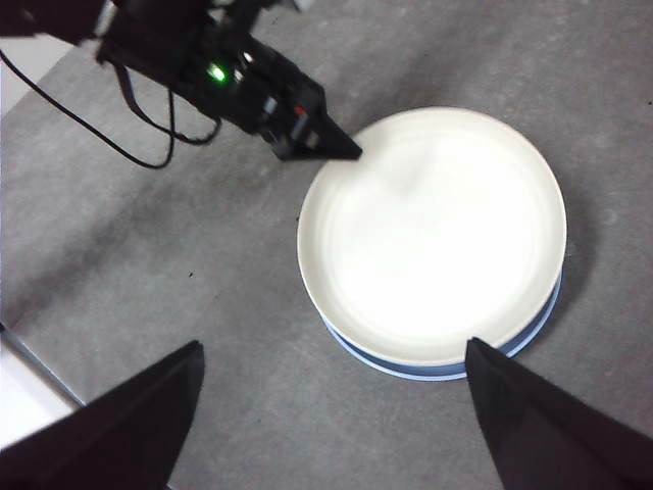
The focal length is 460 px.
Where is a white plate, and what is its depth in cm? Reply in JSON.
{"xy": [432, 239], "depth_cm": 37.6}
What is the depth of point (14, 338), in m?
0.492
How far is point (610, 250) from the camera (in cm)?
36.3
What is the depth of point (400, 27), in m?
0.550
